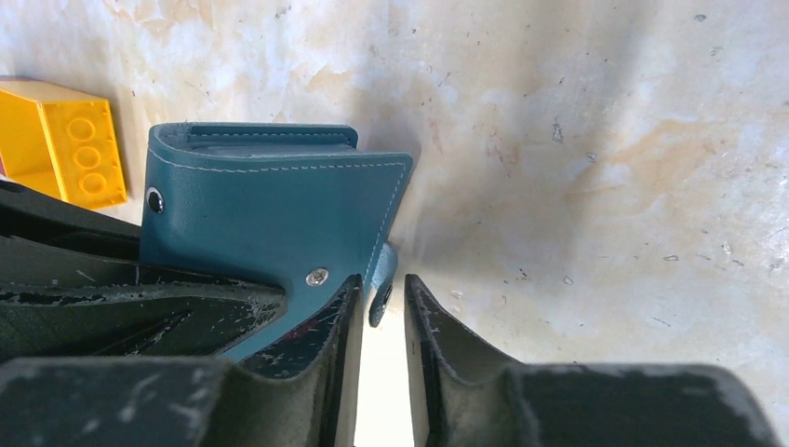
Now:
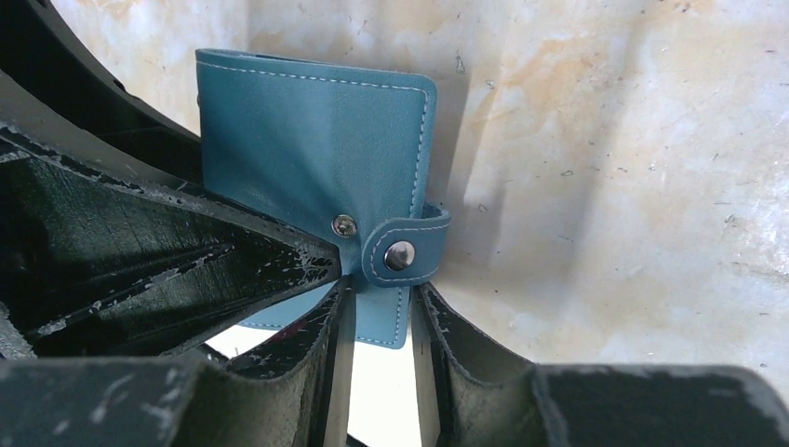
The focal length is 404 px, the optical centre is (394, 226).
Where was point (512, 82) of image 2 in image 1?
[617, 158]
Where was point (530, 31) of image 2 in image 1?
[646, 108]
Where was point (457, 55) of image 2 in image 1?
[555, 122]
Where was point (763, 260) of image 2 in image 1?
out of view
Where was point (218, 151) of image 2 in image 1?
moved
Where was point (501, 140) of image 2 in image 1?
[597, 215]
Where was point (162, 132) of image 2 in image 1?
moved
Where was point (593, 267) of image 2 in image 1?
[689, 353]
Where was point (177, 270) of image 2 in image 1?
moved
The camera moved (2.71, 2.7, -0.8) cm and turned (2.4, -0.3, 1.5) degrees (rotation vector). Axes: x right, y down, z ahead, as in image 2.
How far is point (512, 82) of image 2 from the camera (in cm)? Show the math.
Match in image 1: (617, 158)
Lens distortion: small
Corrected for the turn = (617, 158) rotated by (-2.4, 0.3, -1.5) degrees = (617, 169)
Shift in x = 617 − 512 = 105 px
Pixels from centre = 617 − 394 = 223 px
Depth = (focal length × move right − pixels from centre × move ahead) ÷ shift = (404 × 2.71 − 223 × (-0.8)) ÷ 105 = (1094.84 − (-178.4)) ÷ 105 = 1273.24 ÷ 105 = 12.1 cm
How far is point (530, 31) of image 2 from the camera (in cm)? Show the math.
Match in image 1: (646, 108)
Lens distortion: small
Corrected for the turn = (646, 108) rotated by (-2.4, 0.3, -1.5) degrees = (643, 119)
Shift in x = 643 − 530 = 113 px
Pixels from centre = 643 − 394 = 249 px
Depth = (focal length × move right − pixels from centre × move ahead) ÷ shift = (404 × 2.71 − 249 × (-0.8)) ÷ 113 = (1094.84 − (-199.2)) ÷ 113 = 1294.04 ÷ 113 = 11.5 cm
